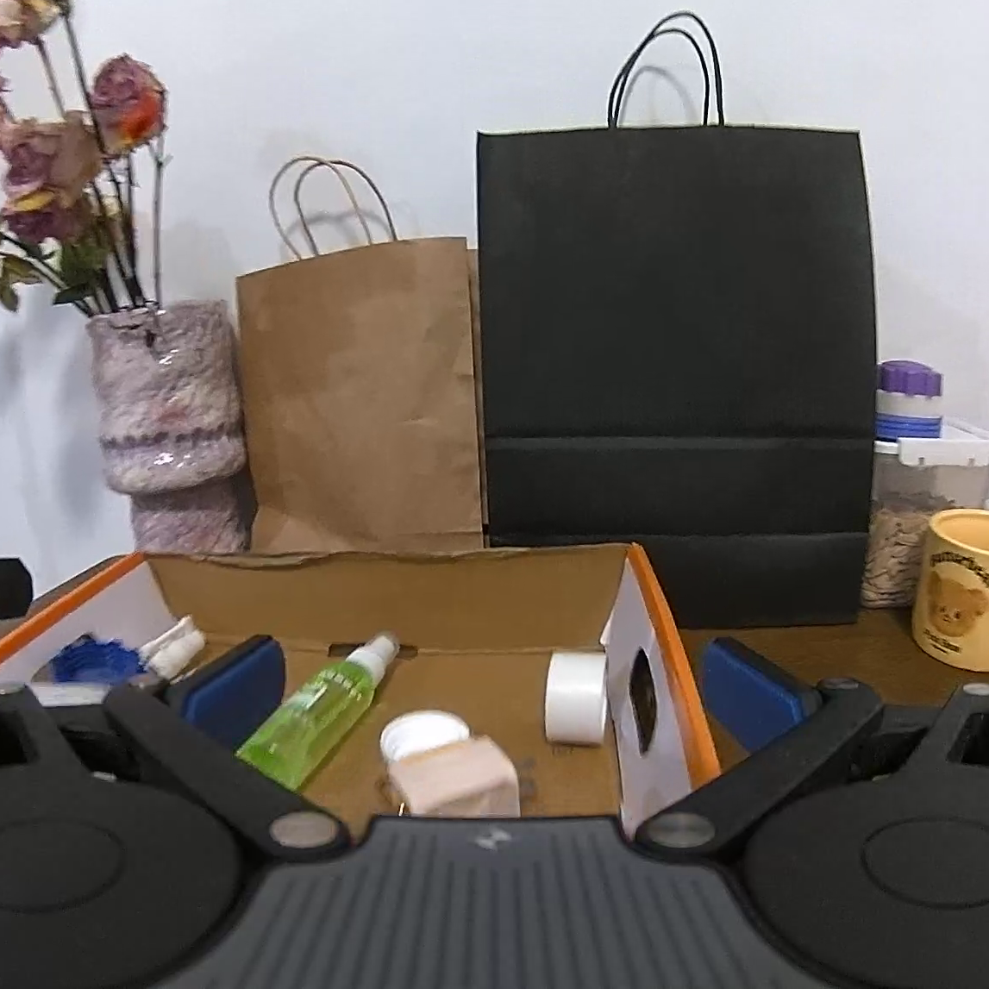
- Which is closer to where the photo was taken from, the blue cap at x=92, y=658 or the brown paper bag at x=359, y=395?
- The blue cap is closest.
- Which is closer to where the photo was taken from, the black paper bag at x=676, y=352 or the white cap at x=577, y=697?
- The white cap is closest.
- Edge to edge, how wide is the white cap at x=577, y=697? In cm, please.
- Something like 2.9 centimetres.
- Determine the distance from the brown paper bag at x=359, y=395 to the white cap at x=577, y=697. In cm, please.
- Approximately 28.7 centimetres.
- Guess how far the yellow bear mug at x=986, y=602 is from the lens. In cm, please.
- Approximately 29.2 centimetres.
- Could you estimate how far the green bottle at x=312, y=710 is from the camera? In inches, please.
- I'd say 11.2 inches.
